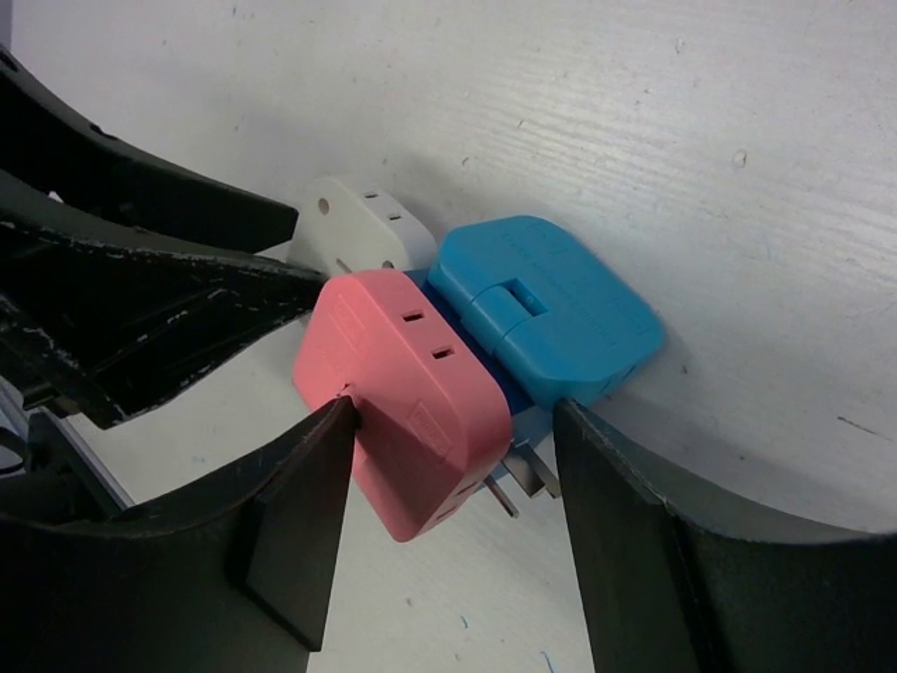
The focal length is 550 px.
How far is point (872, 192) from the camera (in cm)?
14.4
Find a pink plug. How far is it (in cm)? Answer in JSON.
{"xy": [435, 433], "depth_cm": 12.9}
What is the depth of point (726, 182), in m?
0.17
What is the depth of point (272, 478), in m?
0.09
